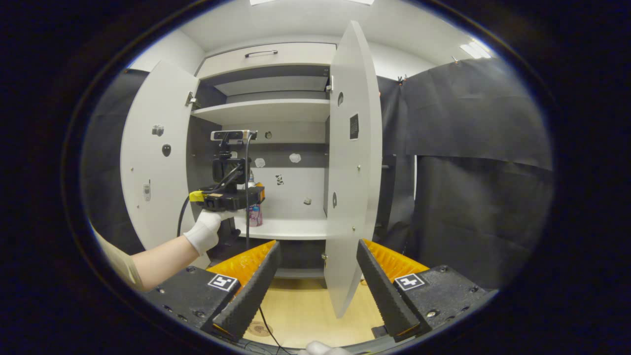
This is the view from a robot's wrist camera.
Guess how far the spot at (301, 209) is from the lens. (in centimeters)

about 69.2 cm

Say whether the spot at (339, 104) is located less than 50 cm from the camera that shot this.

yes

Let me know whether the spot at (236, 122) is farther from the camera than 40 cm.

yes

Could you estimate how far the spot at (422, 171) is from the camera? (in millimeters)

about 827 mm

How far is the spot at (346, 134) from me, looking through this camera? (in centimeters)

about 27.0 cm

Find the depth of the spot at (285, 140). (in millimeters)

about 640 mm

